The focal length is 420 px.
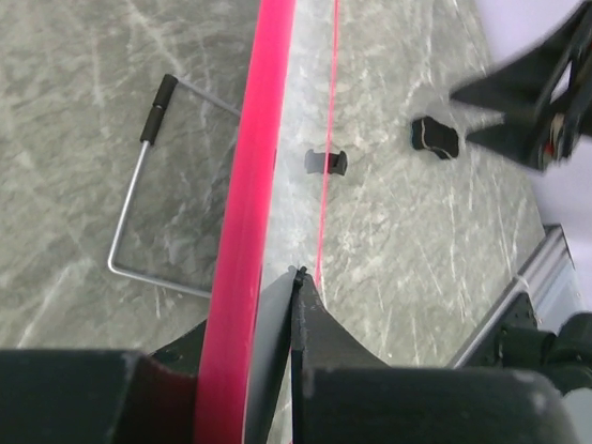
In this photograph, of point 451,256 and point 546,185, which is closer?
point 451,256

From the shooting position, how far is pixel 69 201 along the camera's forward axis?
273 mm

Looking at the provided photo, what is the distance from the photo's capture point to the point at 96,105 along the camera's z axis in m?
0.289

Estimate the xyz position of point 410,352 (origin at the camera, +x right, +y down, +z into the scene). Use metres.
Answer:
(0.129, 0.147, 0.467)

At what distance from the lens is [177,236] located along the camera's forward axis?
0.315 meters

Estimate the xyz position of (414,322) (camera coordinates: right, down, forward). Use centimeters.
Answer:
(13.6, 11.5, 47.5)

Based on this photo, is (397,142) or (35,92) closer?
(35,92)

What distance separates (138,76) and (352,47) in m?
0.240

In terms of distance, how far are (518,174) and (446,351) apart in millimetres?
326

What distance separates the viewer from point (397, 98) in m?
0.491

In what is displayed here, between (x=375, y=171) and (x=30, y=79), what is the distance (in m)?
0.319

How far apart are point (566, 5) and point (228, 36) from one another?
20.54 inches

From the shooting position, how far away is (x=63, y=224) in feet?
0.886

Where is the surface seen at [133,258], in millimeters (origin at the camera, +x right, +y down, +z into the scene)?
(-115, 26, 294)

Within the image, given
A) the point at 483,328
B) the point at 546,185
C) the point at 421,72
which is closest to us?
the point at 421,72

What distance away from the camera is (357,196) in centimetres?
43.5

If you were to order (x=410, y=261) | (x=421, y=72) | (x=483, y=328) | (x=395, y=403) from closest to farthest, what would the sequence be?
(x=395, y=403) < (x=410, y=261) < (x=421, y=72) < (x=483, y=328)

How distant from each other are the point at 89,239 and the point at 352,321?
0.255 meters

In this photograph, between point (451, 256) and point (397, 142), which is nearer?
point (397, 142)

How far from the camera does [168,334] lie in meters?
0.305

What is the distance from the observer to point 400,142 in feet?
1.596

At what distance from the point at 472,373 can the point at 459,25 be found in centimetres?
66.5

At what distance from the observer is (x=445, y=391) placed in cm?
3.2
